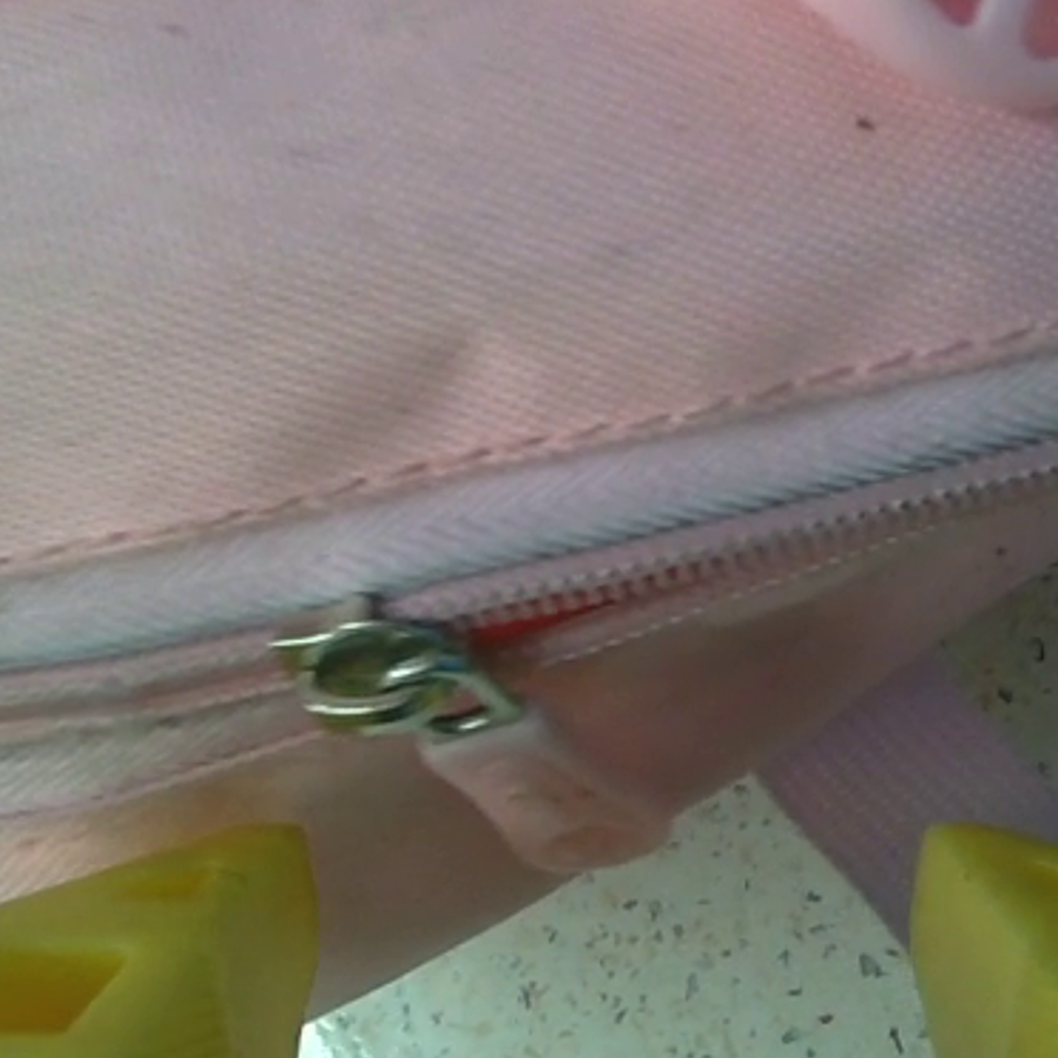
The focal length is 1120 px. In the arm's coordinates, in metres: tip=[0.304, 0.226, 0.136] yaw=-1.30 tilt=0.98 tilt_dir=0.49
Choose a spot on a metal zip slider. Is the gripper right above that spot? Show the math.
Metal zip slider: pixel (379, 678)
Going straight down, the gripper lands at: (828, 968)
Error right in the image: about -0.007 m
Error up in the image: about 0.010 m
Image right, in the arm's axes = (cos(yaw), sin(yaw)) = (cos(-1.30), sin(-1.30)) = (0.267, -0.964)
Image up, in the arm's axes = (-sin(yaw), cos(yaw)) = (0.964, 0.267)
Move = error right * image right + error up * image up = -0.007 * (0.267, -0.964) + 0.010 * (0.964, 0.267) = (0.008, 0.009) m
Target = tip + move = (0.304, 0.226) + (0.008, 0.009) = (0.312, 0.235) m
Length of the move = sqrt(0.008^2 + 0.009^2) = 0.012 m
Lined up (within 0.02 m)? 0.012 < 0.02, so yes
